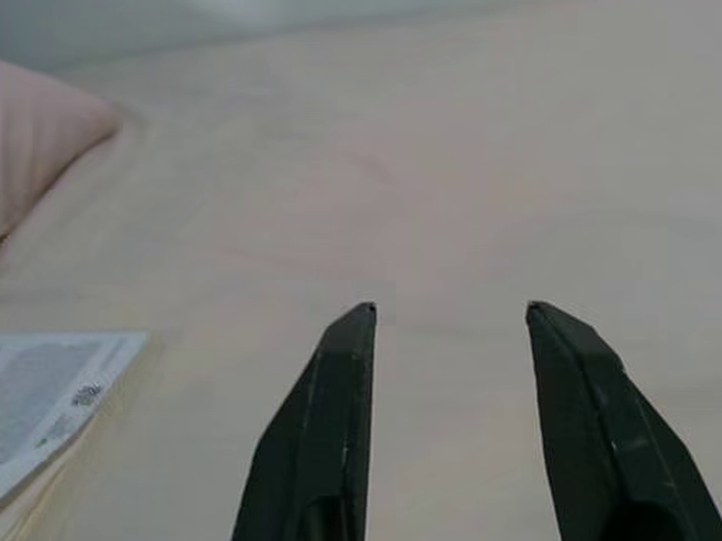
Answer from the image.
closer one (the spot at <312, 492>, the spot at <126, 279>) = spot at <312, 492>
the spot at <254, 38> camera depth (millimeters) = 885
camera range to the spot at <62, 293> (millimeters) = 453
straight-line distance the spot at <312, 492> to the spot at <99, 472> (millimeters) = 292
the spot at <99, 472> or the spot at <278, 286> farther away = spot at <278, 286>
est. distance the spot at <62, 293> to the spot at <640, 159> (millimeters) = 469
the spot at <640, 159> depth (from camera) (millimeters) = 451
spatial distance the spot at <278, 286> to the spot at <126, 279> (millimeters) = 130
